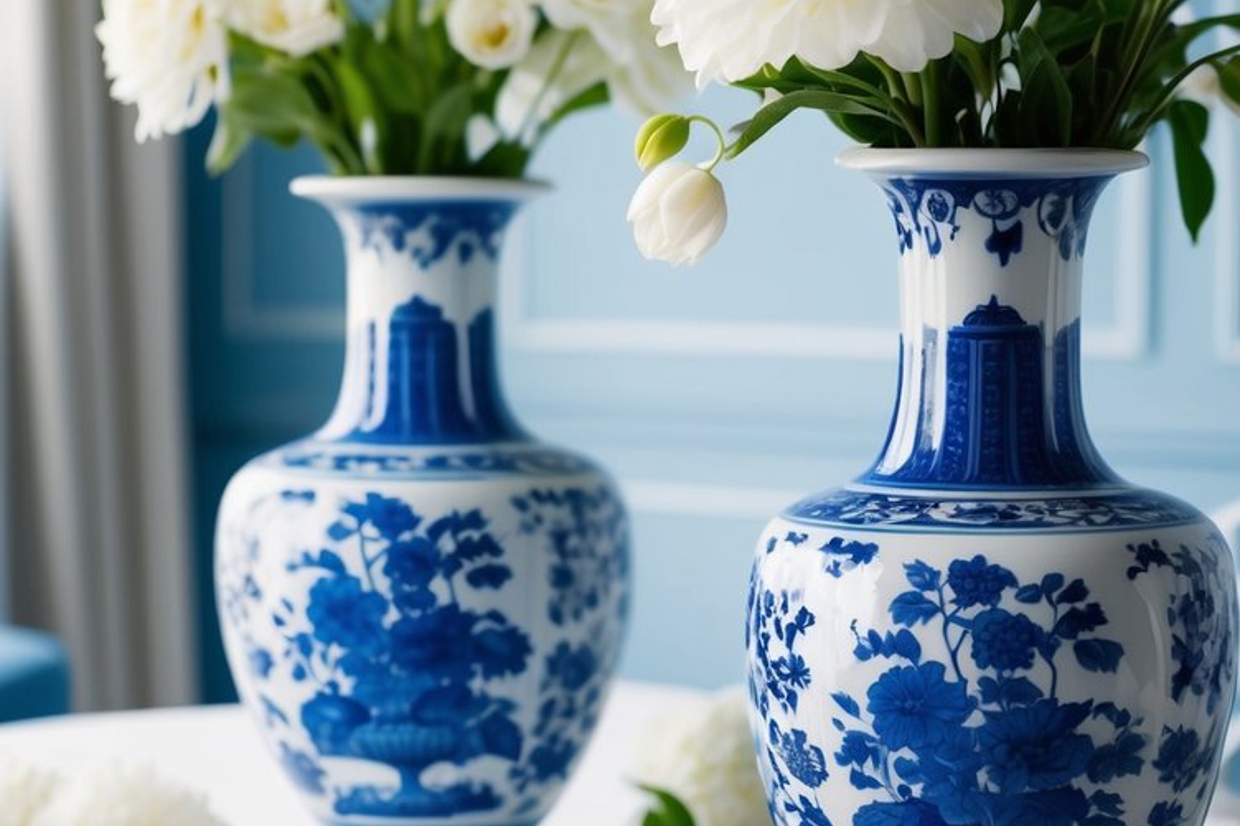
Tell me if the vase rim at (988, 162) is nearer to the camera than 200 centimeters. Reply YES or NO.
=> YES
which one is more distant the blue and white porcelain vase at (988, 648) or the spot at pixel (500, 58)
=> spot at pixel (500, 58)
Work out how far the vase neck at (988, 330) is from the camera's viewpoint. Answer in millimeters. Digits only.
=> 1126
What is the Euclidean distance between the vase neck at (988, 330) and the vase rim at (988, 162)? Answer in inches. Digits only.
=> 2.4
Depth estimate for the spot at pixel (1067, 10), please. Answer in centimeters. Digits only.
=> 112.8
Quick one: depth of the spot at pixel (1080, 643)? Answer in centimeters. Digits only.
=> 106.8
